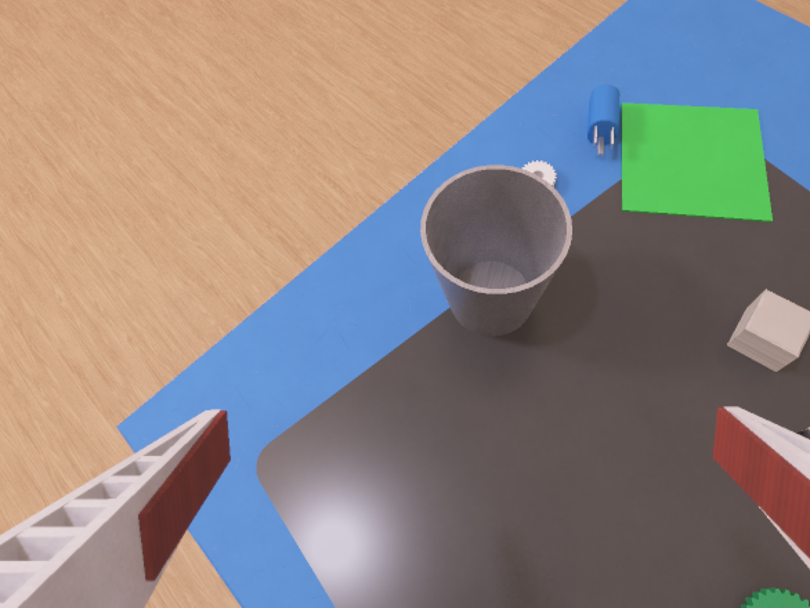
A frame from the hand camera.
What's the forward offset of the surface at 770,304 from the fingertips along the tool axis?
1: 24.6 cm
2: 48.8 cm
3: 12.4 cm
1: 24.6 cm
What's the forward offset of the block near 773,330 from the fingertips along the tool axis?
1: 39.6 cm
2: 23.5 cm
2: 23.5 cm
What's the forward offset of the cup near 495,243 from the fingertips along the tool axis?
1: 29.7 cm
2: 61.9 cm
1: 29.7 cm
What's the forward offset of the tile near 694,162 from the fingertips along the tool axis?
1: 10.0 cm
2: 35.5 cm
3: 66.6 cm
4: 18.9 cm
2: 35.5 cm
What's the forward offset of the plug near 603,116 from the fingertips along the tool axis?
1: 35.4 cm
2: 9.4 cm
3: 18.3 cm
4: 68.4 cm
1: 35.4 cm
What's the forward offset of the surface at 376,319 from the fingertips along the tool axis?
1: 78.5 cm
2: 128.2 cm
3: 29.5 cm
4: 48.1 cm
3: 29.5 cm
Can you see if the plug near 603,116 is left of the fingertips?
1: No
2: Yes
1: No
